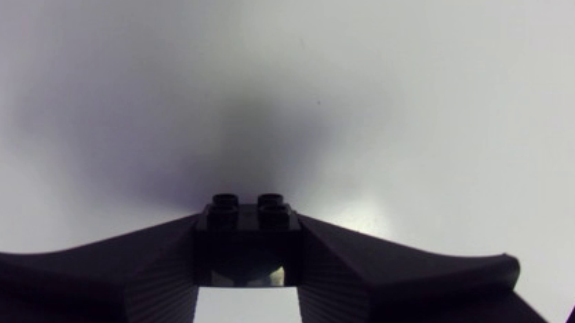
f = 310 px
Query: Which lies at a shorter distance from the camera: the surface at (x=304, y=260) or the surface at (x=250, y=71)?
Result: surface at (x=304, y=260)
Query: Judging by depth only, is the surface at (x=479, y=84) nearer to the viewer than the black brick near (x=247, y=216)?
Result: No.
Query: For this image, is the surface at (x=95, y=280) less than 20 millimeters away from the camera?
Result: No.
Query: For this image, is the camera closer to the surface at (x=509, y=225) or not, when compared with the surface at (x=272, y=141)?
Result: No.
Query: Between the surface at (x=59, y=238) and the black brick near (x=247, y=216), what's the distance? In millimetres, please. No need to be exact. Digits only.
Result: 100
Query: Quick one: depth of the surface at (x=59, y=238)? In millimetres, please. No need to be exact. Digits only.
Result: 120
